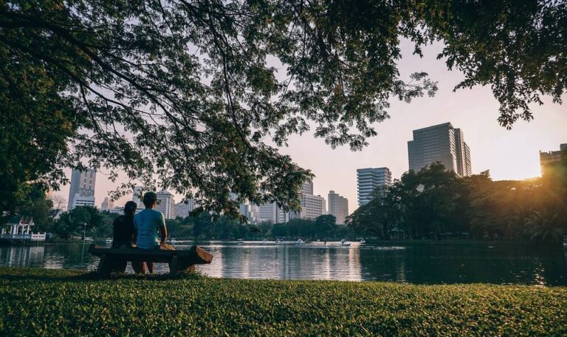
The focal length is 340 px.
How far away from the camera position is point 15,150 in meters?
8.36

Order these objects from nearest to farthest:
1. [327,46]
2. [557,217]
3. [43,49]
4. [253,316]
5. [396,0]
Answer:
[253,316], [396,0], [327,46], [43,49], [557,217]

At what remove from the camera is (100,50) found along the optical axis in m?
9.75

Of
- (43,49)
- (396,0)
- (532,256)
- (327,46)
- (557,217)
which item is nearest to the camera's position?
(396,0)

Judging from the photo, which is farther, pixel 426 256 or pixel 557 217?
pixel 557 217

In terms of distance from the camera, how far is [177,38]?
31.9ft

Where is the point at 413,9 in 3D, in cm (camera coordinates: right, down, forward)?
(241, -294, 620)

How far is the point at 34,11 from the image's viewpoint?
854 centimetres

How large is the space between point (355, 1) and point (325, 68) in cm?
227

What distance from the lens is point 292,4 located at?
24.0 feet

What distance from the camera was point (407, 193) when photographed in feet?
215

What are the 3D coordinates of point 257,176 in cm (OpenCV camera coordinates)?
(-67, 20, 860)

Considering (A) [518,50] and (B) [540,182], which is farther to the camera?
(B) [540,182]

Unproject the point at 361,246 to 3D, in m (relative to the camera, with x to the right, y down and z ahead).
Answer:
(15.83, 15.83, 68.12)

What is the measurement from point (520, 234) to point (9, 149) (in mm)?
57261

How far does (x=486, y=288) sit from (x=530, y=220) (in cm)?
4803

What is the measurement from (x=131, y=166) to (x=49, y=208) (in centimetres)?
7088

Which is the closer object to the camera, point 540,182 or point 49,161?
point 49,161

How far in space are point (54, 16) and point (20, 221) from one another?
76308mm

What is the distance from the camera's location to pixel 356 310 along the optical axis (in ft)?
15.3

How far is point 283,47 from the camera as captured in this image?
334 inches

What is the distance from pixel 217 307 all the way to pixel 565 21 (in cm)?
704

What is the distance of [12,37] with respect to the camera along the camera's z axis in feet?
29.1
